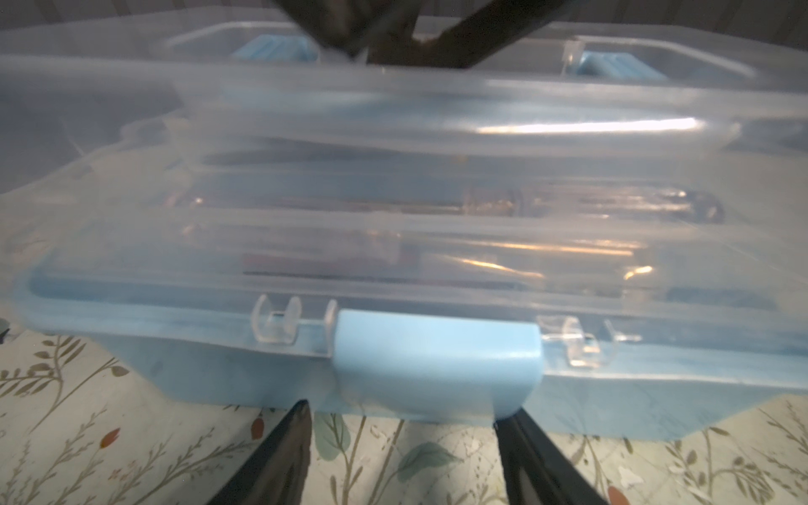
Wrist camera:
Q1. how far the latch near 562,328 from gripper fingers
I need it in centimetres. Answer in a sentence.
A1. The latch near 562,328 is located 5.7 cm from the end effector's fingertips.

